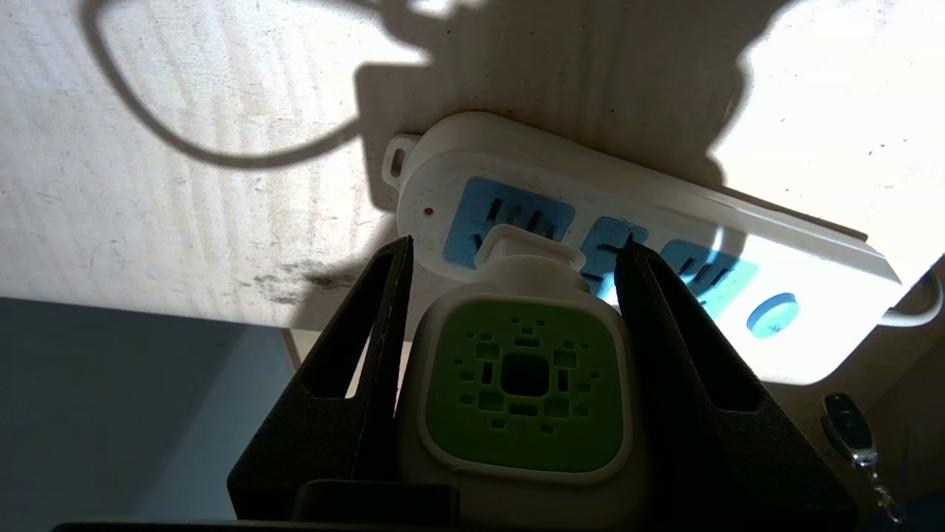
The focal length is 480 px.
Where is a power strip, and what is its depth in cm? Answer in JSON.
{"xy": [486, 145], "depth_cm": 14.1}
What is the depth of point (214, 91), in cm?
16.1
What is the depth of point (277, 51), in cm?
15.1
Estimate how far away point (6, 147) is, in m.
0.180
